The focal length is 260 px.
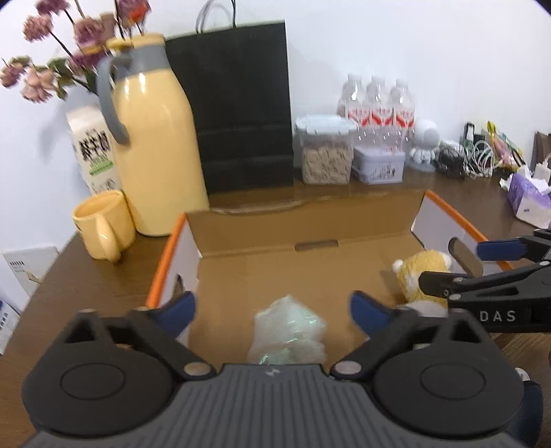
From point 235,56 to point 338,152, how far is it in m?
0.263

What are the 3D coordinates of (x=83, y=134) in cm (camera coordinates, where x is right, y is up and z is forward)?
(-34.2, 17.2, 34.6)

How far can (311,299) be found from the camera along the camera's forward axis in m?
0.265

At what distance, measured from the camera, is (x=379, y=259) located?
307mm

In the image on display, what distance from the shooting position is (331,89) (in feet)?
1.701

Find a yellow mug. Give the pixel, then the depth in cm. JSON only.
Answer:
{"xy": [102, 224], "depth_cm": 29.6}

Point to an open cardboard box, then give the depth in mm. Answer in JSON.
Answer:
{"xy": [310, 227], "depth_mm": 324}

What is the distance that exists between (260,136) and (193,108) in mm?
140

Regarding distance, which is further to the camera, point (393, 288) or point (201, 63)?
point (201, 63)

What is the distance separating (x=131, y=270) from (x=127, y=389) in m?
0.317

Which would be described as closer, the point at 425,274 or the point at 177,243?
the point at 425,274

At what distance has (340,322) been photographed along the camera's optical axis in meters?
0.238

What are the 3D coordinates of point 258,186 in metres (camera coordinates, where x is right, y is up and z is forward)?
(-0.031, 0.086, 0.507)

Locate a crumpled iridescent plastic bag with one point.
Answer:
(288, 331)

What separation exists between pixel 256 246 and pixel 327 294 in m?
0.112

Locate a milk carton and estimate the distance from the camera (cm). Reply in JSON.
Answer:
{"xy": [91, 148], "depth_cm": 36.8}

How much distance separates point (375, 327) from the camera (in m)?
0.111

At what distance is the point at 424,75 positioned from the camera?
0.495 meters

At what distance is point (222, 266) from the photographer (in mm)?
314

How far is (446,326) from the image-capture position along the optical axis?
2.86 inches

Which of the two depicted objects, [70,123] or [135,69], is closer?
[135,69]
